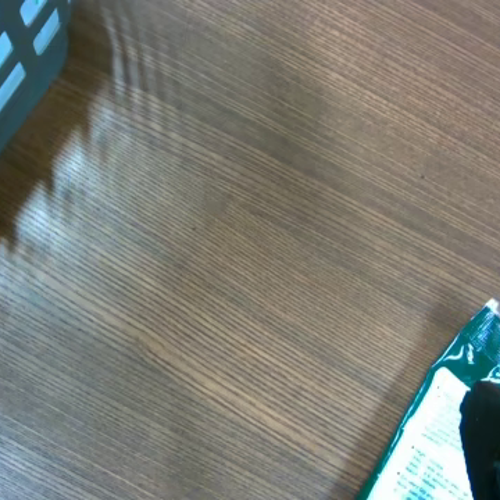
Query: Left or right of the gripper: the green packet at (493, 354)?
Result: right
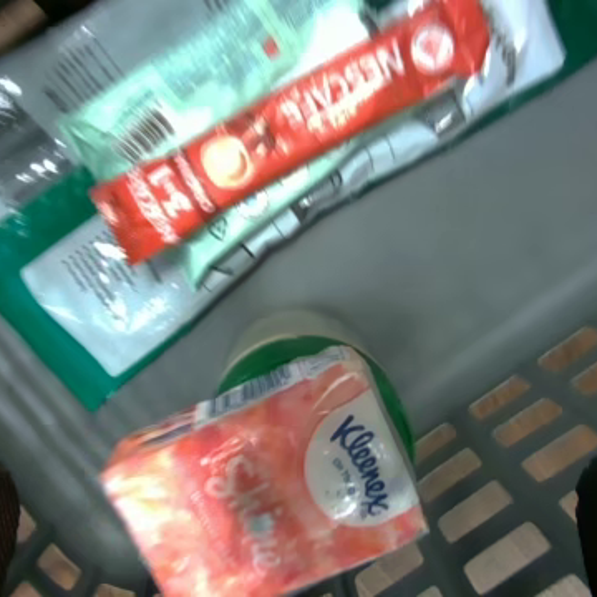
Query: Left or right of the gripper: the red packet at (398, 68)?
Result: right
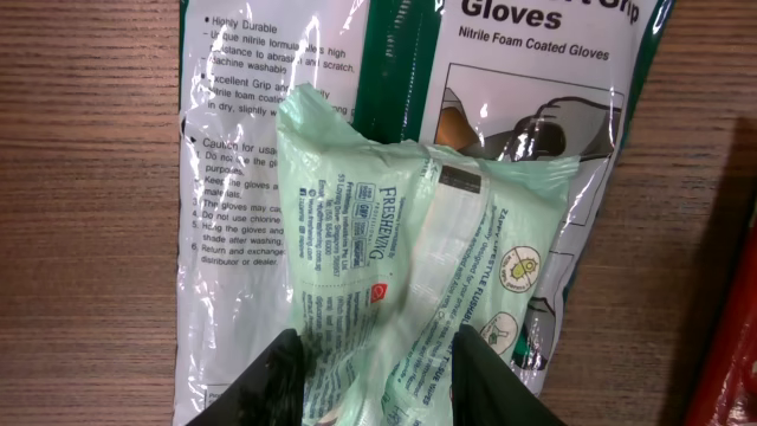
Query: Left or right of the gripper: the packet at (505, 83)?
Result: right
